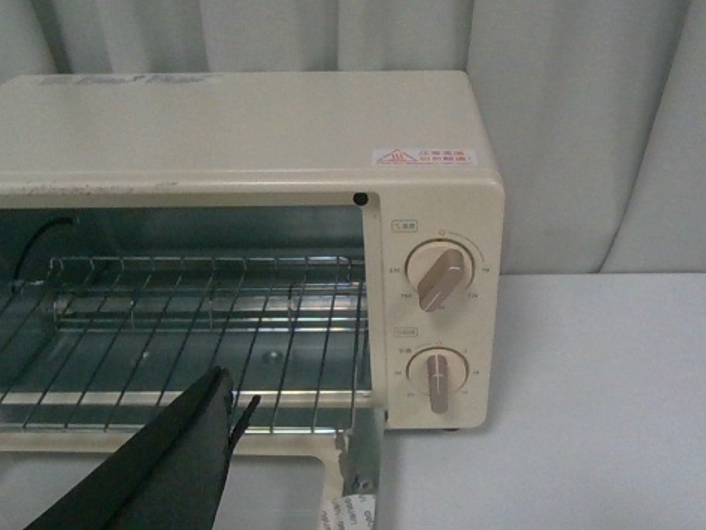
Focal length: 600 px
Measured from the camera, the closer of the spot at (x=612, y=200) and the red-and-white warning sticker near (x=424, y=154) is the red-and-white warning sticker near (x=424, y=154).
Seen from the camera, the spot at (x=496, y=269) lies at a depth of 30.9cm.
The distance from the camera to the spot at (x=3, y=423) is 39.3cm.
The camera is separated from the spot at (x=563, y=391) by 44.2cm.
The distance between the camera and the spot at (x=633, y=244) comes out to 53.3cm.
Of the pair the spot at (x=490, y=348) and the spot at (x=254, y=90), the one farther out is the spot at (x=254, y=90).
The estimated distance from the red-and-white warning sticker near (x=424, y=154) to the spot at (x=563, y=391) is 23.5cm.
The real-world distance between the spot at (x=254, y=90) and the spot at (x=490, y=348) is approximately 24.1cm.
